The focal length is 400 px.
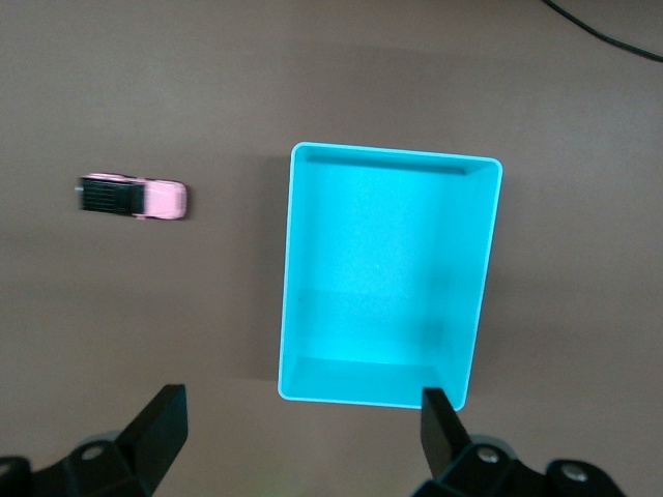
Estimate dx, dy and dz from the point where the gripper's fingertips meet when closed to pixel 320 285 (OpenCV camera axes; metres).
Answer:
(-0.009, -0.009, 0.421)

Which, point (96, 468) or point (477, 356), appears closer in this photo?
point (96, 468)

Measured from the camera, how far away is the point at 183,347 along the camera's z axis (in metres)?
0.60

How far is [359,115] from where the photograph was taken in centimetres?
54.2

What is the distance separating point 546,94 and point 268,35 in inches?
14.95

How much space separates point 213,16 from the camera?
1.705ft

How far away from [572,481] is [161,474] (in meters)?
0.12

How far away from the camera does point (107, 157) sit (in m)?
0.56

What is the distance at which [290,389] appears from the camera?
1.703 feet

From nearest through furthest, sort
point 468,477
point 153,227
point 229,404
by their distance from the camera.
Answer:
point 468,477 → point 153,227 → point 229,404

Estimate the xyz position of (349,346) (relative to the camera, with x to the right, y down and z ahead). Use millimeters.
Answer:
(23, 144, 601)

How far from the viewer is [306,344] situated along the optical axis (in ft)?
1.98

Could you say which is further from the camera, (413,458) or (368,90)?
(413,458)

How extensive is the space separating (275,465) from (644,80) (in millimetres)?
778

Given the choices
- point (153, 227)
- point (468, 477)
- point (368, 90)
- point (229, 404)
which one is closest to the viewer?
point (468, 477)

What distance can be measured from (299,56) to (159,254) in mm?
340

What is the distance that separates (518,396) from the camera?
2.029ft

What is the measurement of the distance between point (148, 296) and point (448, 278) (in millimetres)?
441

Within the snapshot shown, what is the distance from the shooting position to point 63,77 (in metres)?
0.54

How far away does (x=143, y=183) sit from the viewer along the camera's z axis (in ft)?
1.77

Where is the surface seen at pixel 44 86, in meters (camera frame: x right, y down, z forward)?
(-0.392, -0.222, 0.537)

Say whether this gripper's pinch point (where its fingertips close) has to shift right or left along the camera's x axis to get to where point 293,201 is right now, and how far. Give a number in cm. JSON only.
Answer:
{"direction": "left", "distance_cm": 3.6}

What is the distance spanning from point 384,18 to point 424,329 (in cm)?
43.4

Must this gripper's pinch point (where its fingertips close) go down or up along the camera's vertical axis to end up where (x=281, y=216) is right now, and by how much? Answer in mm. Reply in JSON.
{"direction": "up", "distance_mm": 107}

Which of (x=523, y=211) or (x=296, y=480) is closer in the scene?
(x=523, y=211)

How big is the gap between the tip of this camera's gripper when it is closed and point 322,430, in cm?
51.8

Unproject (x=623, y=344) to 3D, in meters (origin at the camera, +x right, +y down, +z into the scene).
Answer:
(0.439, 0.143, 0.602)
